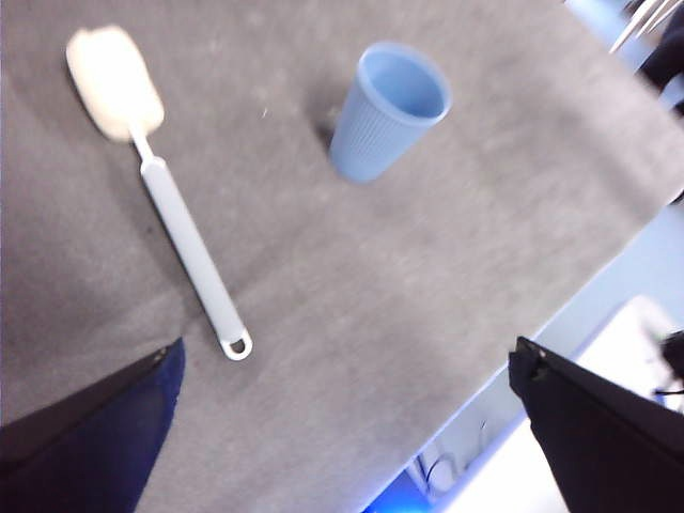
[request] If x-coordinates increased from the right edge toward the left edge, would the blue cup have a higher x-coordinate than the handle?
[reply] no
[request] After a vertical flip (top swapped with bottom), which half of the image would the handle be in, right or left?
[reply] left
